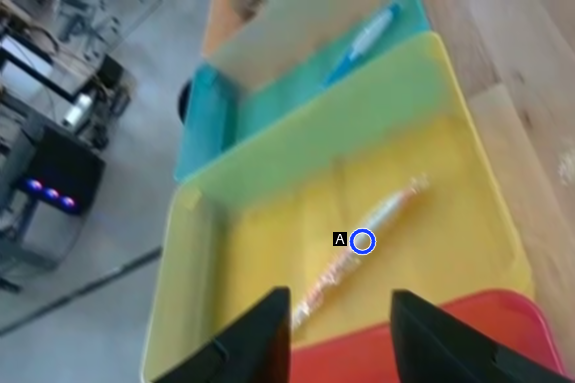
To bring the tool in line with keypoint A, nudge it right.
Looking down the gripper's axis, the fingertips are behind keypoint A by 18.4 cm.
